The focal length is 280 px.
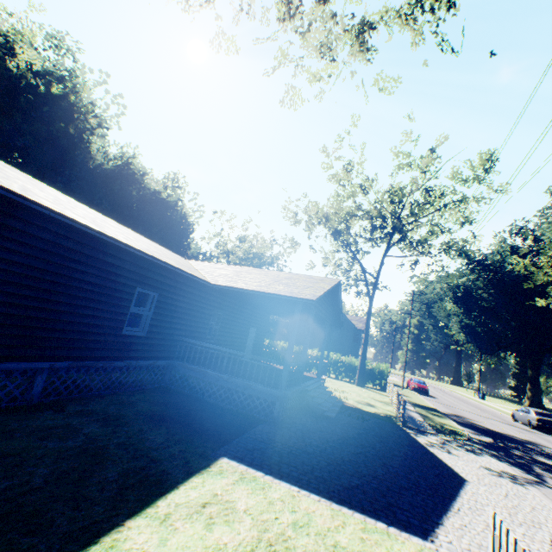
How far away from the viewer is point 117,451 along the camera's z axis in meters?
5.68

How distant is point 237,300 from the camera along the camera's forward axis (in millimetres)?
16219

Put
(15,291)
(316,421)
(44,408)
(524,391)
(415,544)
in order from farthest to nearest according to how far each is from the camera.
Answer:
(524,391) > (316,421) > (44,408) > (15,291) > (415,544)

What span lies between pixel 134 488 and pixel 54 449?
1941 millimetres

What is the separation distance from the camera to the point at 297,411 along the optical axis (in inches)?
474

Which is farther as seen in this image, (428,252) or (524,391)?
(524,391)

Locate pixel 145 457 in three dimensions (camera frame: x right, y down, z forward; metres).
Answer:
(-2.69, 3.73, 5.68)

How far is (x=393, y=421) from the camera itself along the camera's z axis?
14445mm

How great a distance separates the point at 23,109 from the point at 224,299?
29.9m

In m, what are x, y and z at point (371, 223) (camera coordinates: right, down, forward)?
(9.86, -5.40, 28.56)

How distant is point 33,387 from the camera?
692 cm

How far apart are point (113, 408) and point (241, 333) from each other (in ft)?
31.8

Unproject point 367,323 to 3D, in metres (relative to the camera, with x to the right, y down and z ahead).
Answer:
(9.27, 4.83, 27.84)

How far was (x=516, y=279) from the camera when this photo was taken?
53719 mm

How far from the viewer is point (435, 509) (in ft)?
20.2

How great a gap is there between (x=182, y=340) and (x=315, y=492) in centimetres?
816

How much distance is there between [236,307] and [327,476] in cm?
1077

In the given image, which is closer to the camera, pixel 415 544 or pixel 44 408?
pixel 415 544

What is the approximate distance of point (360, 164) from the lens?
2733cm

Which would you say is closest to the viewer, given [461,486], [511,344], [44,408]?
[44,408]

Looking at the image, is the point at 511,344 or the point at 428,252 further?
the point at 511,344

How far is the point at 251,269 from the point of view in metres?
16.7

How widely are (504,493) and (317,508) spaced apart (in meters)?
6.39
